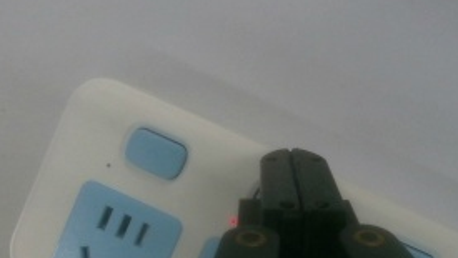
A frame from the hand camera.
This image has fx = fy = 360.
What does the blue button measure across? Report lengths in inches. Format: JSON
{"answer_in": 0.5}

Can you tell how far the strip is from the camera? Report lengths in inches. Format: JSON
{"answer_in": 4.4}

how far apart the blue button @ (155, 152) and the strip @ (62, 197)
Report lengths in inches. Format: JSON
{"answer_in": 1.3}

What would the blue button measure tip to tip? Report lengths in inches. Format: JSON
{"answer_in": 0.7}

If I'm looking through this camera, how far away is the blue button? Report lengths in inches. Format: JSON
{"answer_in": 4.4}

